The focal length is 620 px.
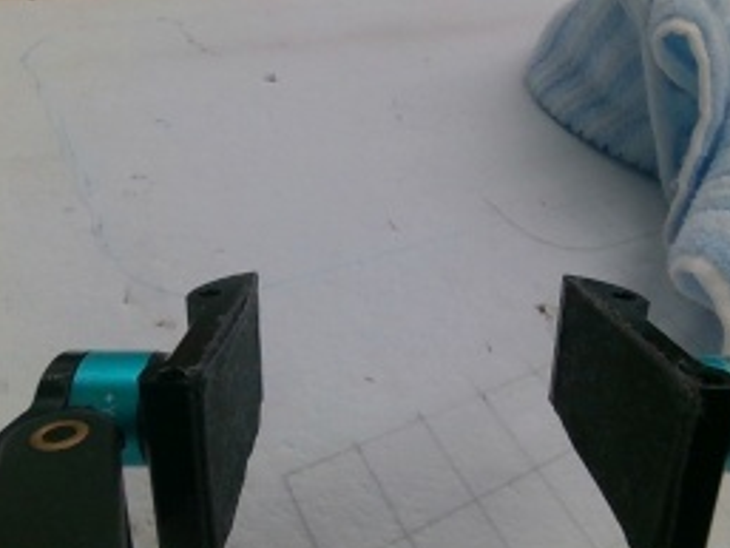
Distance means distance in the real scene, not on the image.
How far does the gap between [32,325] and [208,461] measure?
4.31 inches

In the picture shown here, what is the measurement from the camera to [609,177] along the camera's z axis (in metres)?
0.262

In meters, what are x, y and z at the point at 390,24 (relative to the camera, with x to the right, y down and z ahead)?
(0.013, -0.134, 0.334)

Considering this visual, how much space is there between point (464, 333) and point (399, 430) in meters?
0.041

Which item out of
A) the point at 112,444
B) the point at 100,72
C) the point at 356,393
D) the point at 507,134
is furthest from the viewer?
the point at 507,134

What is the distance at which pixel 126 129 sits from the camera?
226mm

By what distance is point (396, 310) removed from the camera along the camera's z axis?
0.185 m

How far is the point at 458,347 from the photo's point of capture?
0.179 metres

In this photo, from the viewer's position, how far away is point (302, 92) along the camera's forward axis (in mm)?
267

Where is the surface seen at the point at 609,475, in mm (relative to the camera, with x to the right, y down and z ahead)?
(35, 29, 87)

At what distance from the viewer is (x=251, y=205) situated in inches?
8.20

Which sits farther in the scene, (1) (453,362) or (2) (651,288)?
(2) (651,288)

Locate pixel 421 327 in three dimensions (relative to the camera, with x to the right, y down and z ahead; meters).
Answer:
(0.017, 0.016, 0.182)

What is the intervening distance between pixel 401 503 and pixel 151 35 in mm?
238

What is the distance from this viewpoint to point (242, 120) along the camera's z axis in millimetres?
244

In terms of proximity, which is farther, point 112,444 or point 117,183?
point 117,183

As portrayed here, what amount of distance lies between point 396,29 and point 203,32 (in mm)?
103

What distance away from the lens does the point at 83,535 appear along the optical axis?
0.052m

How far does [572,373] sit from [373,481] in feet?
0.210

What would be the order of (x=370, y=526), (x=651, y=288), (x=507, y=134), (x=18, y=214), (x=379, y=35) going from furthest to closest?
(x=379, y=35) → (x=507, y=134) → (x=651, y=288) → (x=18, y=214) → (x=370, y=526)

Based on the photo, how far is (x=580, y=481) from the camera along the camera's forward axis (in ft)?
0.508

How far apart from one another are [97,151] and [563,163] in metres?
0.184

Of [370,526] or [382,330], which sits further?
[382,330]
